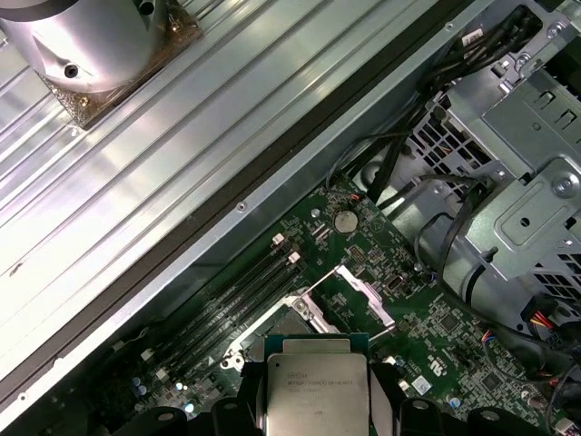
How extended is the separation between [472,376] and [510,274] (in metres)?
0.119

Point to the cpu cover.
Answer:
[375, 302]

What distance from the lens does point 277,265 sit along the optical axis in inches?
12.39

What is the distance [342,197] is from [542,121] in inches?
6.09

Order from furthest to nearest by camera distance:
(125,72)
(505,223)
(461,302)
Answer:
(125,72) > (461,302) > (505,223)

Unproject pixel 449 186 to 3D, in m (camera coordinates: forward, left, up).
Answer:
(0.324, -0.145, 0.033)

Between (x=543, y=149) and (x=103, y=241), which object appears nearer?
(x=543, y=149)

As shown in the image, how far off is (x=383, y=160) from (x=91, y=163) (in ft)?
0.958

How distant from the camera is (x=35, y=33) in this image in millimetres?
288

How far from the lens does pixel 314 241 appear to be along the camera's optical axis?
1.046ft

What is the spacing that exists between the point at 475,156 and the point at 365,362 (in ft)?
0.601

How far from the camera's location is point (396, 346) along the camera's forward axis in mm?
306

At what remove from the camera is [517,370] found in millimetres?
299

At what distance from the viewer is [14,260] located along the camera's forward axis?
36.0 centimetres

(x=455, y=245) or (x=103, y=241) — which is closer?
(x=455, y=245)

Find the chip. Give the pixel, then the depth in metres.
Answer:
[318, 391], 0.149 metres

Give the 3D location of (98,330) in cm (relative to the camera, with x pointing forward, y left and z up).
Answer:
(17.1, 9.1, -5.1)

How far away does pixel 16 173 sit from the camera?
0.369 metres

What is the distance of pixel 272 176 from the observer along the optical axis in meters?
0.175
